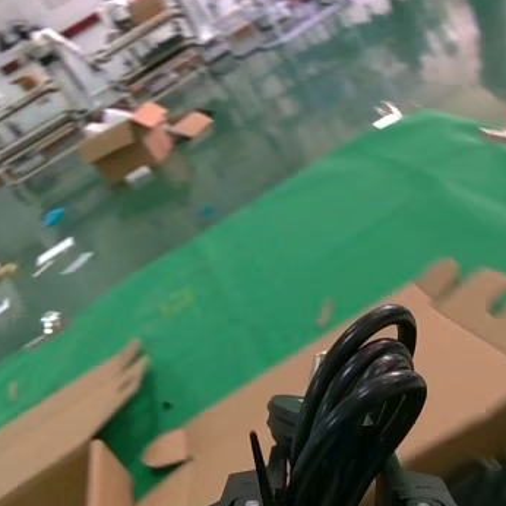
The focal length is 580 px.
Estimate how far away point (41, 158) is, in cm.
657.6
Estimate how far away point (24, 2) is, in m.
6.467
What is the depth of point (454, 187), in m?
0.614
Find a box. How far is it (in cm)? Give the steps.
Pixel: (138, 142)
Edge pixels: (97, 167), (167, 127)
Size in the image = sqrt((167 - 97)^2 + (167 - 127)^2) = 81 px
Actual size: about 61.7 cm
Distance = focal length * actual size / size in the image = 580 * 61.7 / 81 = 441.8 cm
